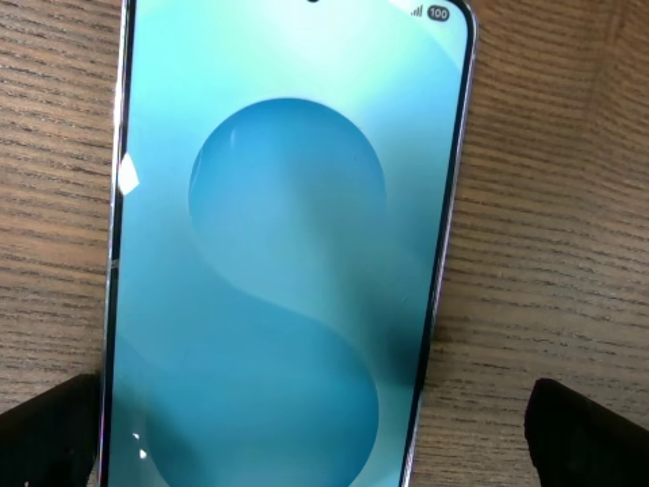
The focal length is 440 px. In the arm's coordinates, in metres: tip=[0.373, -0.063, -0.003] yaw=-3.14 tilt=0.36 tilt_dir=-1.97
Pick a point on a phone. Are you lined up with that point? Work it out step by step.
Phone: at (290, 100)
Where the gripper would land: (313, 385)
Error right in the picture ≈ -0.006 m
Error up in the picture ≈ 0.063 m
Picture right, in the arm's axes = (cos(yaw), sin(yaw)) = (cos(-3.14), sin(-3.14)) = (-1.000, -0.002)
Picture up, in the arm's axes = (-sin(yaw), cos(yaw)) = (0.002, -1.000)
Move = error right · picture right + error up · picture up = -0.006 · (-1.000, -0.002) + 0.063 · (0.002, -1.000) = (0.006, -0.063) m
Goal = tip + move = (0.373, -0.063) + (0.006, -0.063) = (0.379, -0.126) m
Length of the move = √(0.006² + (-0.063)²) = 0.063 m
Lined up (within 0.02 m)? 0.063 ≥ 0.02, so no
